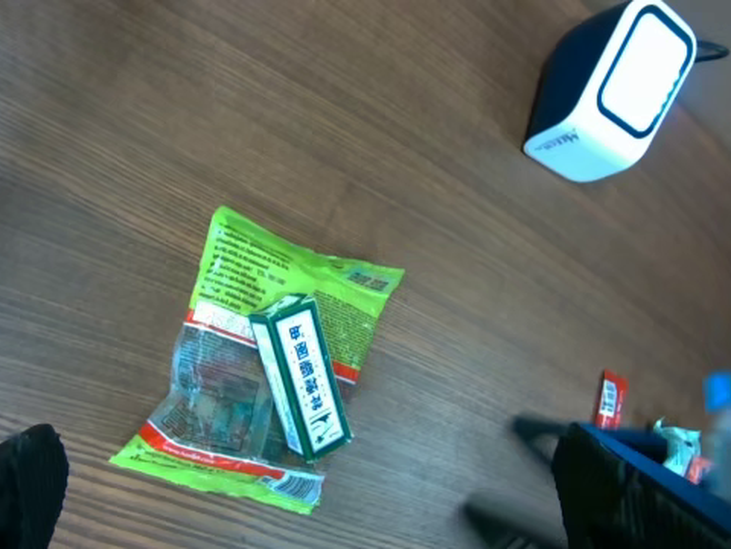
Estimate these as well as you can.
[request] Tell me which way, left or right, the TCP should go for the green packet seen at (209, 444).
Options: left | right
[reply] left
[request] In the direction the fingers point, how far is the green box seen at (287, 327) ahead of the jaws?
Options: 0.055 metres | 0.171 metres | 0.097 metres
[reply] 0.171 metres
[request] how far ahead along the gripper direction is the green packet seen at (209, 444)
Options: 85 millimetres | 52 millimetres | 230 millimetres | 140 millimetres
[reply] 140 millimetres
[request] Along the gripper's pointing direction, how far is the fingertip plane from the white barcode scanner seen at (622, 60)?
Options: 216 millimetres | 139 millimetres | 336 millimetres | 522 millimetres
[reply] 336 millimetres
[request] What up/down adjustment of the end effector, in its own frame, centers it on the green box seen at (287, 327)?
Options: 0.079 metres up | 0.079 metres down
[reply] 0.079 metres down
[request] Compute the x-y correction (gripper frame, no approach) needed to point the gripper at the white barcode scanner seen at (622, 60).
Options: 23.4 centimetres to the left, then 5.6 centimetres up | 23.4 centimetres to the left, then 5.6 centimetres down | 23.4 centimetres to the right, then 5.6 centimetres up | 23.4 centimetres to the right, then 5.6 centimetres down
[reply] 23.4 centimetres to the right, then 5.6 centimetres up
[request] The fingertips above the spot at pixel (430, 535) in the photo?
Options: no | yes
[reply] yes
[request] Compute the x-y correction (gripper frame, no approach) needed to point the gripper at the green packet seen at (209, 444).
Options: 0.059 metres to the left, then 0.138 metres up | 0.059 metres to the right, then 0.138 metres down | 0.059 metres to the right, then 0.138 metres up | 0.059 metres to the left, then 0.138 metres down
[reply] 0.059 metres to the left, then 0.138 metres down
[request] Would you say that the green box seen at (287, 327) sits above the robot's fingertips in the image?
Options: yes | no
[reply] yes
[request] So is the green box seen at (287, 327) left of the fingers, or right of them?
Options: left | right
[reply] left
